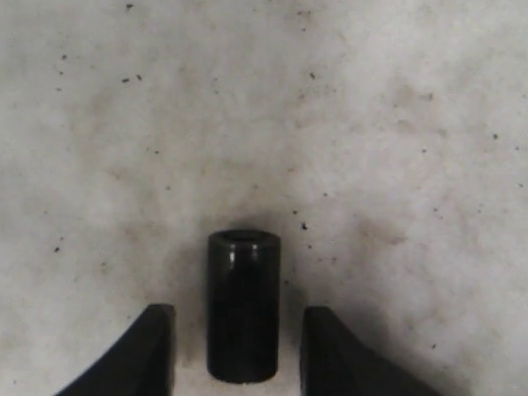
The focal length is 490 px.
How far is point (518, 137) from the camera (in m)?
0.120
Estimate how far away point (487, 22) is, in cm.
11.8
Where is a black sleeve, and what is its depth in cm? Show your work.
Position in the image: (244, 302)
Endpoints: (240, 383), (244, 229)
Apparent size = √((244 - 240)² + (383 - 229)²) = 154 px
Actual size ≈ 3.8 cm
Distance = focal length · actual size / apparent size = 490 · 3.8 / 154 = 12.1 cm
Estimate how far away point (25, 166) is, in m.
0.135
